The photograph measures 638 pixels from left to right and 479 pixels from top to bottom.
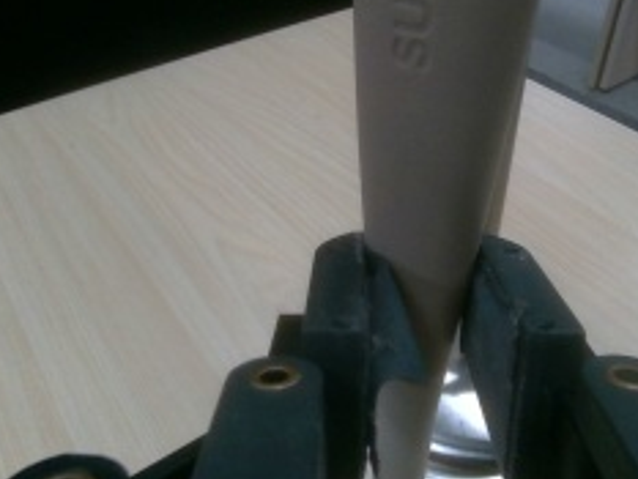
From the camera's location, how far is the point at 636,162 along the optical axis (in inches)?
18.37

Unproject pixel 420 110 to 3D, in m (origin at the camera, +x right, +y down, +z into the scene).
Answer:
(0.013, -0.017, 0.076)

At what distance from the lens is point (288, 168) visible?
483mm

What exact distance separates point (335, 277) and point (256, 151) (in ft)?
1.402

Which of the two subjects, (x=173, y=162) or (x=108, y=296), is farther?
(x=173, y=162)

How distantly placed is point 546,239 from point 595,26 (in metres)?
2.069

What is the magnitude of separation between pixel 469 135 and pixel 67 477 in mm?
61

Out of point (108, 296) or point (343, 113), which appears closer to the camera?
point (108, 296)

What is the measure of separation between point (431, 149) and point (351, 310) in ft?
0.079

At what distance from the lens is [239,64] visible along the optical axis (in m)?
0.619

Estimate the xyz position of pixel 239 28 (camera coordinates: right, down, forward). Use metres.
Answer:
(-0.111, -0.300, 0.857)

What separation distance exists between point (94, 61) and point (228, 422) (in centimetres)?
80.3

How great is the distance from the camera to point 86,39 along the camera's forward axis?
760mm

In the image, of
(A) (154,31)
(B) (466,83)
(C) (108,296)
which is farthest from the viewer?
(A) (154,31)

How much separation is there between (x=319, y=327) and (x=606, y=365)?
3.6 cm

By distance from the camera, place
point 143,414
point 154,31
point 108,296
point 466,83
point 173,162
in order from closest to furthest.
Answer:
point 466,83 < point 143,414 < point 108,296 < point 173,162 < point 154,31

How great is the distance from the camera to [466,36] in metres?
0.070

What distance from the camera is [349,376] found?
74mm

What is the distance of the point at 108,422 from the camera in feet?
1.063

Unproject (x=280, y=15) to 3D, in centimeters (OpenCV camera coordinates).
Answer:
(-5.5, -33.2, 88.6)

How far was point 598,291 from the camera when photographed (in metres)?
0.368

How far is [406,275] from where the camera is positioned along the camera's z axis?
3.61 inches
